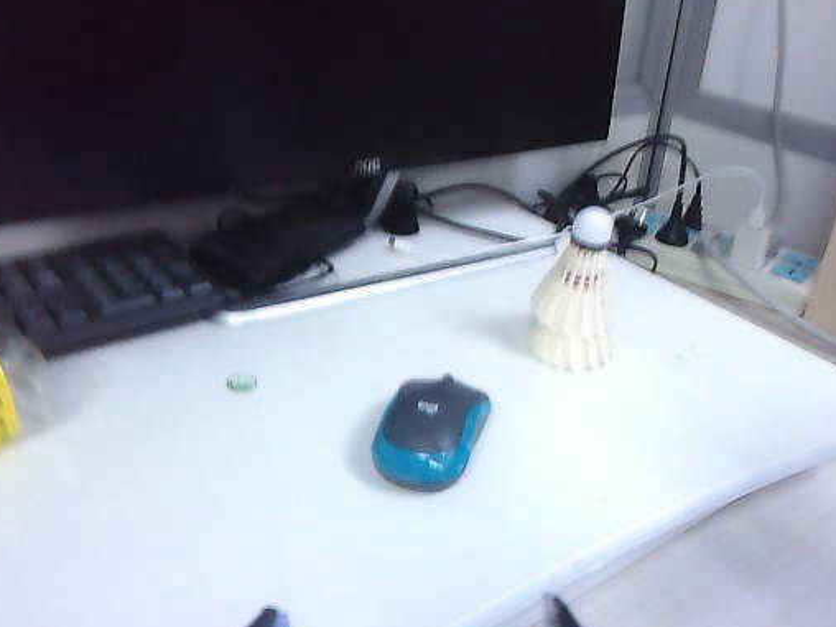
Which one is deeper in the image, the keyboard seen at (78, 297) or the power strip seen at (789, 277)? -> Given the power strip seen at (789, 277) and the keyboard seen at (78, 297), the farther one from the lens is the power strip.
